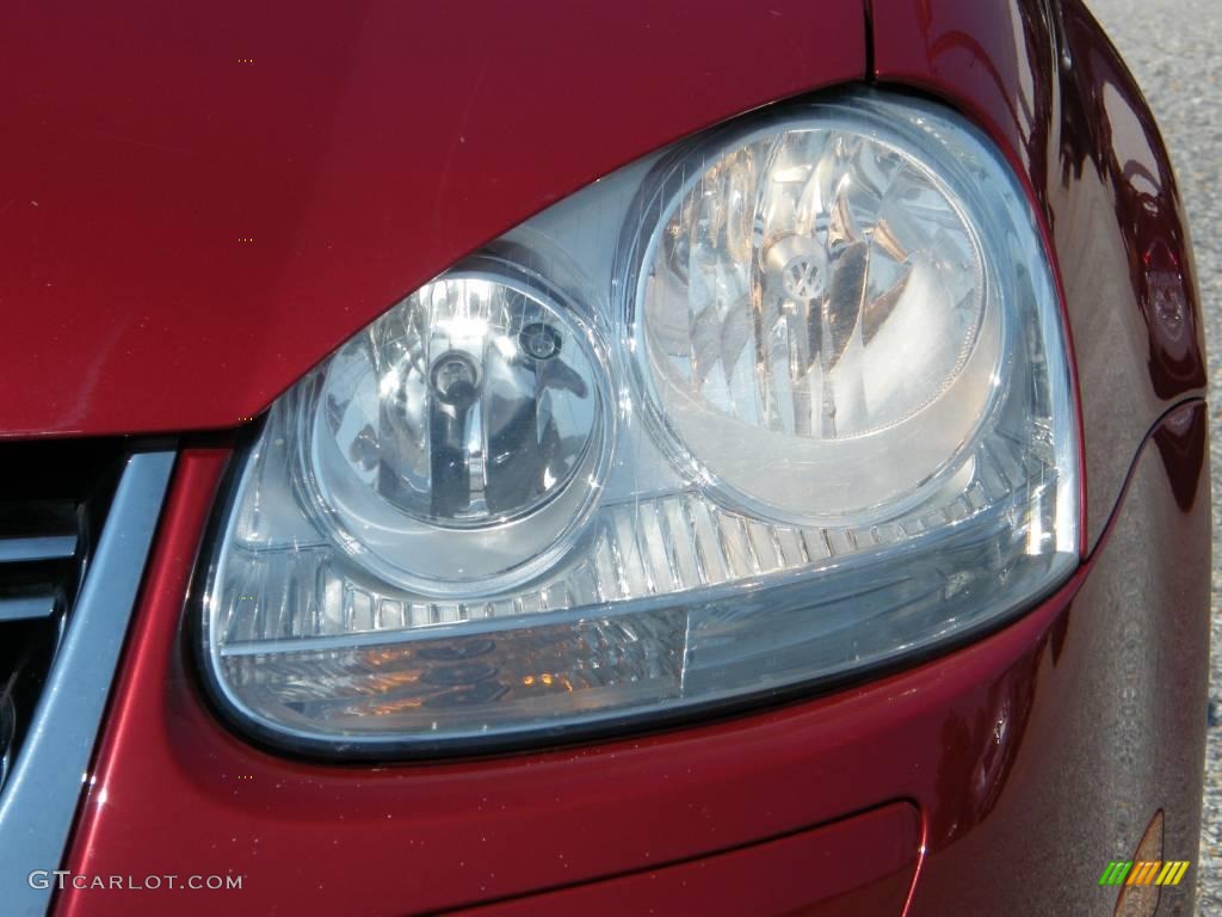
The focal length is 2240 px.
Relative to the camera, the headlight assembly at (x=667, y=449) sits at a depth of 110.6 cm.
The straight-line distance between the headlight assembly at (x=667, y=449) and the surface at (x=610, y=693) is 12.7 cm.
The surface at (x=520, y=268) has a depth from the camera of 108.3 cm.
